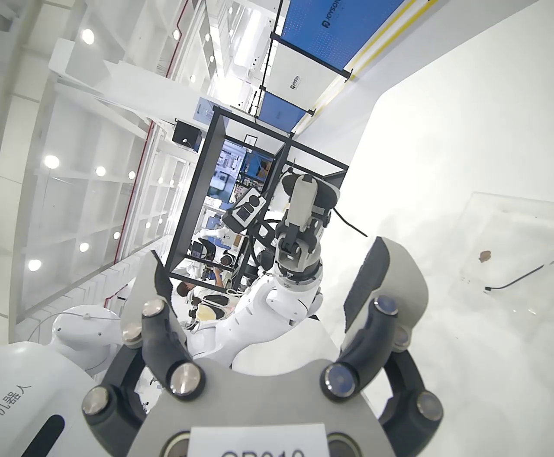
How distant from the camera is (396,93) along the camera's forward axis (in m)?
0.50

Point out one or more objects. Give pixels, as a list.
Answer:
- clear flat sheet [497, 225]

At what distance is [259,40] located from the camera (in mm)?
4021

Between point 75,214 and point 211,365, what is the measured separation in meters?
4.28

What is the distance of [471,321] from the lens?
0.21 metres

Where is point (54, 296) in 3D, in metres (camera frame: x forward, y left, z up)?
(2.982, 3.392, -1.153)

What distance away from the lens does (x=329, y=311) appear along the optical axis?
46.0 centimetres

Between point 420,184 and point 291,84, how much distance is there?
295.7cm

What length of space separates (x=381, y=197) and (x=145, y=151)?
4.81 meters

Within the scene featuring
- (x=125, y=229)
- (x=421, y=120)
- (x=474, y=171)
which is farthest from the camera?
(x=125, y=229)

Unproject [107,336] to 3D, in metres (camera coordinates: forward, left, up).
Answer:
(0.420, 0.353, -0.240)

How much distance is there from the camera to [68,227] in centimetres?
300.4

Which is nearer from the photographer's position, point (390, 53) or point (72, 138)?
point (390, 53)

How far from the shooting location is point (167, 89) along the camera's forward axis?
289.3 cm

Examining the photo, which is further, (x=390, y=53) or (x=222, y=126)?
(x=390, y=53)

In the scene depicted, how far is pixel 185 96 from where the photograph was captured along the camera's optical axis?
2.98 metres

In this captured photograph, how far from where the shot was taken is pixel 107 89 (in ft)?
8.72

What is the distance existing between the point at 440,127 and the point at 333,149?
1.87 metres
